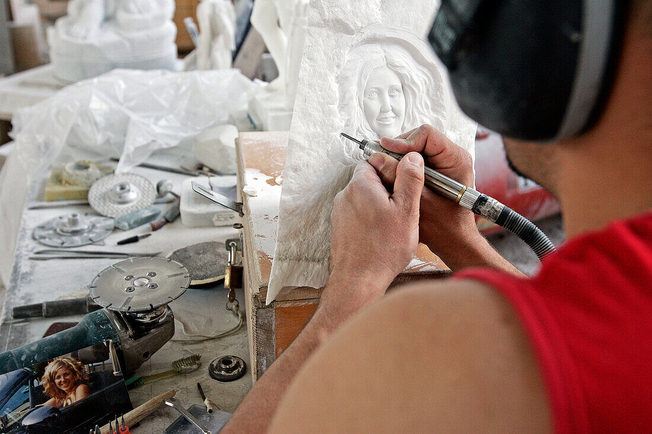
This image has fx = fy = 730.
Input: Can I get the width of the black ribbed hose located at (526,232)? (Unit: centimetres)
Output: 2.1 cm
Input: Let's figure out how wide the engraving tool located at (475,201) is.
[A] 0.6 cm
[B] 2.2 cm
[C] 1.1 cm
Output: [B]
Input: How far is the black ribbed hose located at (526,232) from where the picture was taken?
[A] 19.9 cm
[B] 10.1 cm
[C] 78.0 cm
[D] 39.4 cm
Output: [C]
